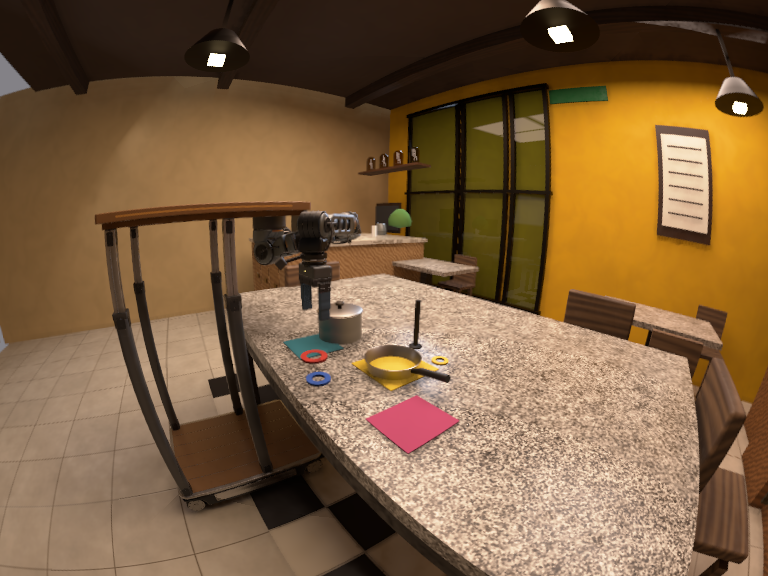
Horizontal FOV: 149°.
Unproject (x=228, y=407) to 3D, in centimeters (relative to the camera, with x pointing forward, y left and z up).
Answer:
(172.9, 107.4, -82.5)

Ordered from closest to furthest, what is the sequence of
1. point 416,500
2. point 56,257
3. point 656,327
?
1. point 416,500
2. point 656,327
3. point 56,257

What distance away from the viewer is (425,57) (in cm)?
266.4

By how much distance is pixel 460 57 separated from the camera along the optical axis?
2.352m

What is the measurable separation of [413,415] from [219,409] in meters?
1.659

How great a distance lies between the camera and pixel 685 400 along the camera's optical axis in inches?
21.75

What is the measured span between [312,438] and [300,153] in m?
4.261

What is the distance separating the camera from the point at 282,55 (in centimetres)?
251.3

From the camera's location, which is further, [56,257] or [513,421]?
[56,257]

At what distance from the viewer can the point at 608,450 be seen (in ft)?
1.546

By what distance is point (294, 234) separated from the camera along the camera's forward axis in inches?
45.32

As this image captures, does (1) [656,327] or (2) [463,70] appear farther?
(2) [463,70]

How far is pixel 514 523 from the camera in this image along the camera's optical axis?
0.352 m

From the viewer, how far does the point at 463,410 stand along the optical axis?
2.281 feet

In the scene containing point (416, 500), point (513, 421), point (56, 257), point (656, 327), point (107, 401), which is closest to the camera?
point (416, 500)

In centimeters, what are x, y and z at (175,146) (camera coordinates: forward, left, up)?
(287.9, 273.1, 185.4)

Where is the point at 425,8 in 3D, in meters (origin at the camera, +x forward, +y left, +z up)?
(1.740, -0.363, 2.444)

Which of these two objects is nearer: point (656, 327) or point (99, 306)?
point (656, 327)

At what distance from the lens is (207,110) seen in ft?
9.858

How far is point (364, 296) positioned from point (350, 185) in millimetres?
3480

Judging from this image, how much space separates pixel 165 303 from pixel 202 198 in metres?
1.505

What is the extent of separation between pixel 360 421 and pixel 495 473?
33.2cm

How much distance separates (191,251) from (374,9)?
139.94 inches
